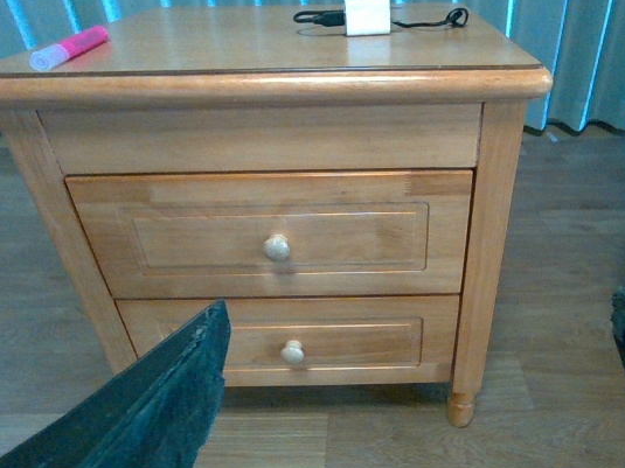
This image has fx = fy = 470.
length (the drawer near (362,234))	0.37 m
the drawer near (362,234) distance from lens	0.45 m
